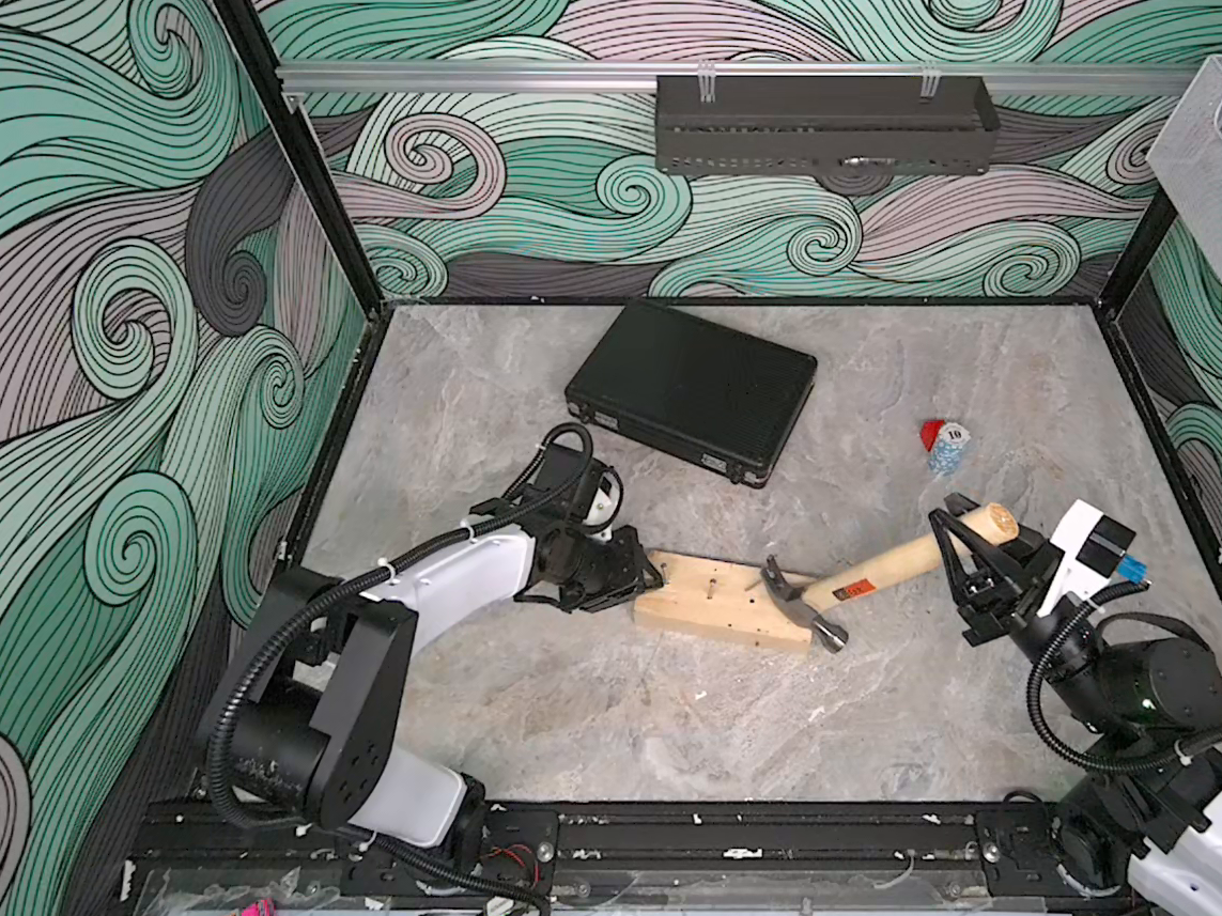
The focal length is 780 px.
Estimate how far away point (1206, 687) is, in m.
0.531
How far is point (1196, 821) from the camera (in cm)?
54.7
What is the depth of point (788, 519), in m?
0.994
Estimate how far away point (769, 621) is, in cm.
86.3
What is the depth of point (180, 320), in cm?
83.2
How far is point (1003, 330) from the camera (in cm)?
119.8
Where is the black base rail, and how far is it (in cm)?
(835, 852), 76.1 cm
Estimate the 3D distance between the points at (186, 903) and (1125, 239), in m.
1.398
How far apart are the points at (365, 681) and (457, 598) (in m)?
0.112
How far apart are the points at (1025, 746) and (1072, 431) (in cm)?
44.3
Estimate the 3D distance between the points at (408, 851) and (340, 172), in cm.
86.4
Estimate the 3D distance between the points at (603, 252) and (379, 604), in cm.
80.0
